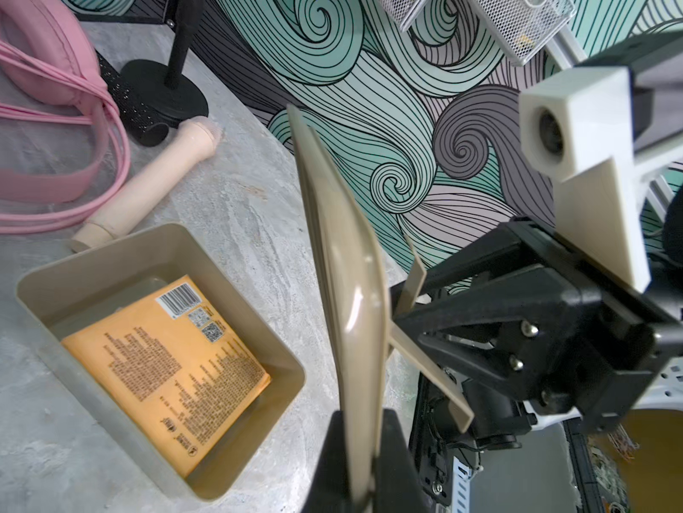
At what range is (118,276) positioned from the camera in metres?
0.266

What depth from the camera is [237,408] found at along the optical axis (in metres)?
0.246

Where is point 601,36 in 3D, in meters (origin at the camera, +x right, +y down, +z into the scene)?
(0.377, -0.298, 0.393)

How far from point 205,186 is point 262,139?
17.6 cm

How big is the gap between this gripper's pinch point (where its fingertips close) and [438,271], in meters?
0.099

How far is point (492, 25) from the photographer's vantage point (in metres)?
0.368

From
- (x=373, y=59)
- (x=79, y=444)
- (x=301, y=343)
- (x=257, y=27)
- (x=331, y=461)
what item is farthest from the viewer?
(x=257, y=27)

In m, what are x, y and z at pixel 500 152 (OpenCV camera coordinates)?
(0.293, -0.177, 0.508)

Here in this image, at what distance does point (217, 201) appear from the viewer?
1.358ft

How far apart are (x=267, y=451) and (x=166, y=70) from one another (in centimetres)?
50.4

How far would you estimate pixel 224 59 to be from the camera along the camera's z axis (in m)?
0.593

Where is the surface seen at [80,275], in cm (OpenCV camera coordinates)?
(-19.5, 1.4, 23.1)

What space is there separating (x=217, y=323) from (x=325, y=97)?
46.3 cm

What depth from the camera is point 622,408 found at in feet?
0.403

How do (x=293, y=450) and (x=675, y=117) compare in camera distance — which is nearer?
(x=675, y=117)

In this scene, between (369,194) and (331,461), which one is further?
(369,194)

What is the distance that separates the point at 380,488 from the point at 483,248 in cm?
13.8

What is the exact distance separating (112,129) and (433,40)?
46.1cm

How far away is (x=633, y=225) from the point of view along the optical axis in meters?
0.108

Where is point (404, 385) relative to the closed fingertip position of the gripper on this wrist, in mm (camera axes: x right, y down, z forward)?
(94, 141, 355)

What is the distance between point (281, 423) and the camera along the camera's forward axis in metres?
0.320

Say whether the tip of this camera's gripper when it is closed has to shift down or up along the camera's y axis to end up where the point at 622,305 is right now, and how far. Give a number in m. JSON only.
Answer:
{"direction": "up", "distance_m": 0.032}

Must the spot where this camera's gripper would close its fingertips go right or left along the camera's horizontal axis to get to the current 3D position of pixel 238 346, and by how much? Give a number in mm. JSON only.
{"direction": "left", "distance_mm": 101}

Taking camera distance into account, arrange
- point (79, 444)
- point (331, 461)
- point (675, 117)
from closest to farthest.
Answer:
point (331, 461)
point (675, 117)
point (79, 444)

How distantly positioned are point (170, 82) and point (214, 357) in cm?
37.7

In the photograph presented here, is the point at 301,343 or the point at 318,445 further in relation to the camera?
the point at 301,343

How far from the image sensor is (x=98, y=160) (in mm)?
295
